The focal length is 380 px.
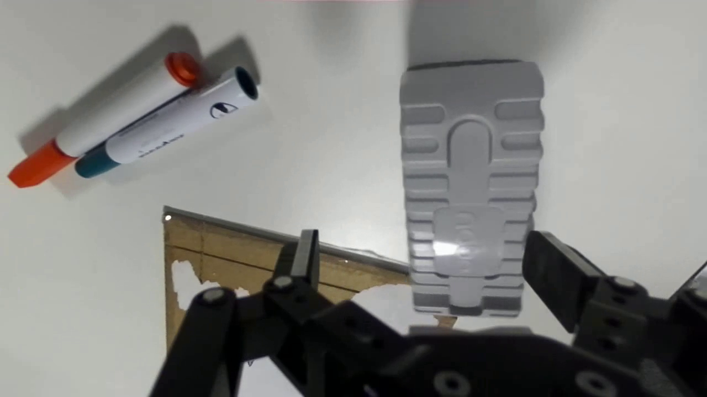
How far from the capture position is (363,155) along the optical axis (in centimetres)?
21.3

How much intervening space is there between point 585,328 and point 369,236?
15.9 cm

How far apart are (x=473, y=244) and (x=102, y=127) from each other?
200mm

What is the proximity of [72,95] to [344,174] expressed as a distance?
15.7 cm

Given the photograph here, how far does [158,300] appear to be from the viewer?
29.2 cm

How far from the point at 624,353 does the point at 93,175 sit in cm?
25.7

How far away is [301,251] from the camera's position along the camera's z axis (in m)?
0.14

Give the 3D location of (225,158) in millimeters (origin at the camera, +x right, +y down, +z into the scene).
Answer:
(-72, -23, 222)

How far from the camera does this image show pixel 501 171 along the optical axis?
0.15m

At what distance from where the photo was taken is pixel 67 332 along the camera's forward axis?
0.33 m

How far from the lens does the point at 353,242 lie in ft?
0.81

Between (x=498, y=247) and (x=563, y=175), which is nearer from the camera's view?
(x=498, y=247)

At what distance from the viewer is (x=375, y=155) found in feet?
0.70

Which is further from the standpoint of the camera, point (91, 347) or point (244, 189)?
point (91, 347)

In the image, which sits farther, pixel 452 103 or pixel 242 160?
pixel 242 160

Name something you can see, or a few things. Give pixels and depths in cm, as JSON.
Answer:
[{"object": "cardboard sheet", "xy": [225, 248], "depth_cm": 25.6}, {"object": "eraser", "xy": [469, 181], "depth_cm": 15.9}, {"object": "table", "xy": [618, 138], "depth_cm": 19.6}]

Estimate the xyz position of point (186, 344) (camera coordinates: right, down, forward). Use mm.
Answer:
(-37, 34, 87)

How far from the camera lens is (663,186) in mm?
208
